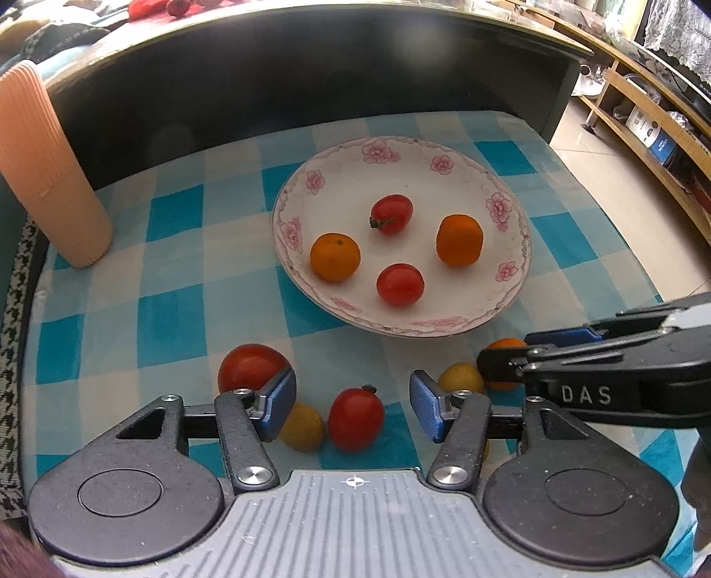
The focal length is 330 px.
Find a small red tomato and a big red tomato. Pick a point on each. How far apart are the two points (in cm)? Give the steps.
Small red tomato: at (356, 416), depth ≈ 16.4 cm
Big red tomato: at (250, 366), depth ≈ 16.1 cm
Difference across the image ≈ 6.0 cm
Depth difference = 16.4 - 16.1 = 0.3 cm
Straight-line distance = √(difference across the image² + depth difference²) = √(6.0² + 0.3²) = 6.0 cm
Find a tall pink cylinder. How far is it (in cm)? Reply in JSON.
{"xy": [87, 239], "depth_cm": 21.0}
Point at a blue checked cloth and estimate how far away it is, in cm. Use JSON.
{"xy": [191, 282], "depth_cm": 22.6}
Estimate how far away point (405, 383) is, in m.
0.199
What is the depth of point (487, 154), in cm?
30.9
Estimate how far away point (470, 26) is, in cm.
22.8
